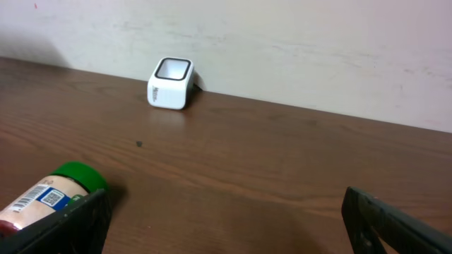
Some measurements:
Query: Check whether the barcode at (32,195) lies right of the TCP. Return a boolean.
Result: false
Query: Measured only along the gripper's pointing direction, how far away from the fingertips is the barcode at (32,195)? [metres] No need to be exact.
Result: 0.09m
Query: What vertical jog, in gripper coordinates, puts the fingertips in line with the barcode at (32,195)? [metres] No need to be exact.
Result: down 0.07m
